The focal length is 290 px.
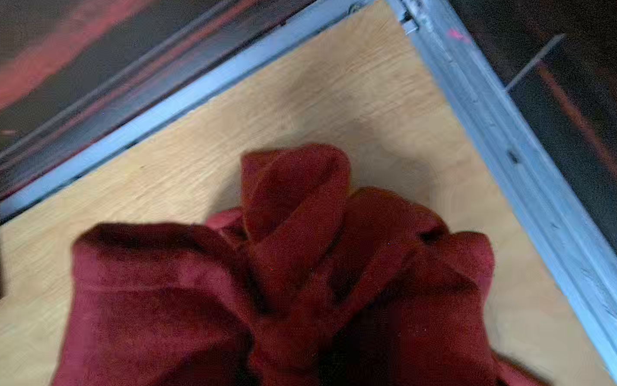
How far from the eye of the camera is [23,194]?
28.6 centimetres

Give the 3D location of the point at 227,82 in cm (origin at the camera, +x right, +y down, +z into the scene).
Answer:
(-7.5, -9.5, 25.3)

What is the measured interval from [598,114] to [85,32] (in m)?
0.329

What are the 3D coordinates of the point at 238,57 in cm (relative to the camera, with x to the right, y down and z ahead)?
(-6.5, -11.7, 25.3)

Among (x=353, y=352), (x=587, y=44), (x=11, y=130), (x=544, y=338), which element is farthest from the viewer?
(x=11, y=130)

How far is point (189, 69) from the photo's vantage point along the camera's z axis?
0.258 m

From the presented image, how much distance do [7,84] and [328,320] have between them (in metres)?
0.268

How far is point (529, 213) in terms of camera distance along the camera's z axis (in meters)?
0.246

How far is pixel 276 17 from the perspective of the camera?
251mm

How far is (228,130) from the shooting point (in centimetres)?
24.8

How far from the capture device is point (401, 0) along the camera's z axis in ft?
0.789

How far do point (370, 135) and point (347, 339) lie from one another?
15.2cm

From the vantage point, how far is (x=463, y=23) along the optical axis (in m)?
0.250

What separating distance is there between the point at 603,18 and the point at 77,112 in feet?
1.210

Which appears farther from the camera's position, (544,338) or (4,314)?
(4,314)

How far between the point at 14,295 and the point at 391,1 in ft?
1.448

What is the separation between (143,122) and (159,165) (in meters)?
0.048

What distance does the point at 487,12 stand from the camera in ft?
0.719

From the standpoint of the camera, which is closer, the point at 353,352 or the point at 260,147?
the point at 353,352

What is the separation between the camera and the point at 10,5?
143mm

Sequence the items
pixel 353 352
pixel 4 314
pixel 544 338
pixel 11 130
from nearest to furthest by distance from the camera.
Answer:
1. pixel 353 352
2. pixel 544 338
3. pixel 11 130
4. pixel 4 314

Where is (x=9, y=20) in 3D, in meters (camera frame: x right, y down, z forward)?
(-0.181, -0.097, 0.149)

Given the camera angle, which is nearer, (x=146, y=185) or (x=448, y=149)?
(x=448, y=149)
